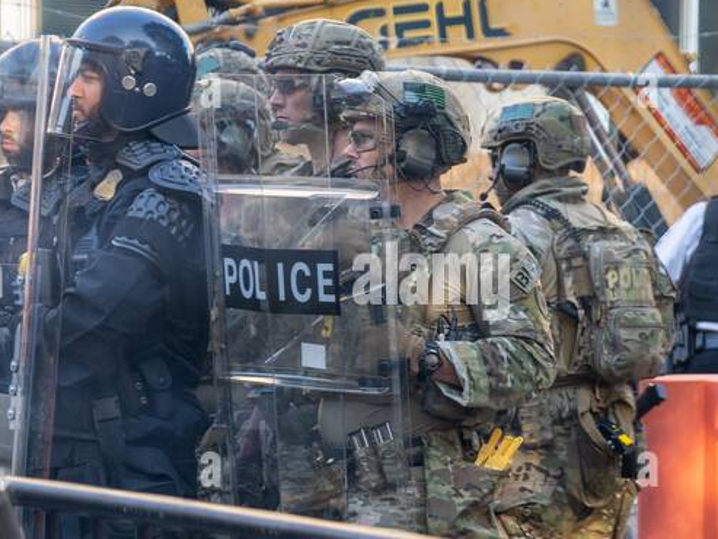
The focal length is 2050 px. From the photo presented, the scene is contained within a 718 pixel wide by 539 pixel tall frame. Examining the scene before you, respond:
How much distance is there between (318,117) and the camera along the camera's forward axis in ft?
16.9

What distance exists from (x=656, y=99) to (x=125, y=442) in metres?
5.74

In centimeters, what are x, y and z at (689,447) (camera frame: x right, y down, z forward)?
(97, 52, 594)

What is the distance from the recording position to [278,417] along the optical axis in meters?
4.78

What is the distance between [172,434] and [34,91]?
0.87m

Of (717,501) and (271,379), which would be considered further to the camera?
(717,501)

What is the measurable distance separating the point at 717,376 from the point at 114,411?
2207mm

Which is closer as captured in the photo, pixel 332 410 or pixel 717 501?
pixel 332 410

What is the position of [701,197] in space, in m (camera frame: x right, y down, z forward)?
(1.67, -0.35, 9.94)

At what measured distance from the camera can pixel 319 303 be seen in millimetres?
4596

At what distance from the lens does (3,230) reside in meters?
5.16

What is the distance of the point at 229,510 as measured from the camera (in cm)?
320

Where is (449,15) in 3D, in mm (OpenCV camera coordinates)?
(463, -1298, 10518)

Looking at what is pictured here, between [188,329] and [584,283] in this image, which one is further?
[584,283]

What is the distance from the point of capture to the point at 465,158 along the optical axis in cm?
541

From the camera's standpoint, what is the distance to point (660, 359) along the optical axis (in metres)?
5.80

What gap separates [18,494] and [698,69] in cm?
1284

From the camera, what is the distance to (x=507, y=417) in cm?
543

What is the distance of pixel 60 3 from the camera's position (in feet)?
46.8

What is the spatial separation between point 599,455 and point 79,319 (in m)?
1.71

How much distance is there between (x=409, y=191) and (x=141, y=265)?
0.81 m
